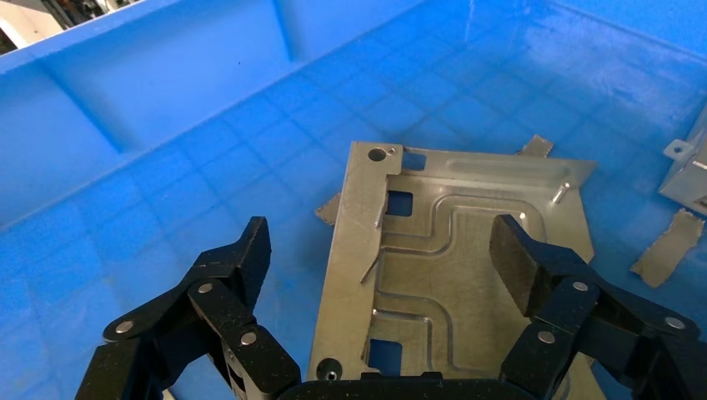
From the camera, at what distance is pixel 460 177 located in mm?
218

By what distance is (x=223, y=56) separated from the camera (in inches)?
10.47

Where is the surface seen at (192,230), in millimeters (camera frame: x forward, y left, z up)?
(226, 101, -16)

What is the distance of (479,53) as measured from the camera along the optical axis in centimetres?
31.5

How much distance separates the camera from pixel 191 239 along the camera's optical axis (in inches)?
8.74

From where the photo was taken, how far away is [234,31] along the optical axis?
0.852 ft

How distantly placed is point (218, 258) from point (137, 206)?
15.4cm

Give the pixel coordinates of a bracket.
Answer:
[451, 267]

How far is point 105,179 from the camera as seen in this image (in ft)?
0.86

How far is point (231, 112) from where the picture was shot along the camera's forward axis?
29.3cm

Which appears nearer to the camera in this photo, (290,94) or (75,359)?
(75,359)

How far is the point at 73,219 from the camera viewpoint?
24.2 centimetres

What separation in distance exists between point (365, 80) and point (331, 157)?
9.1cm

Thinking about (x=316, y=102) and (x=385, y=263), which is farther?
(x=316, y=102)

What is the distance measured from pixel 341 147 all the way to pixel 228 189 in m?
0.08

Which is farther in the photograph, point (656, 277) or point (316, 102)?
point (316, 102)

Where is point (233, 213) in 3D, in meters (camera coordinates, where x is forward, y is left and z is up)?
(0.231, 0.077, -0.006)

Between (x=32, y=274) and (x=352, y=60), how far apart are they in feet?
0.91
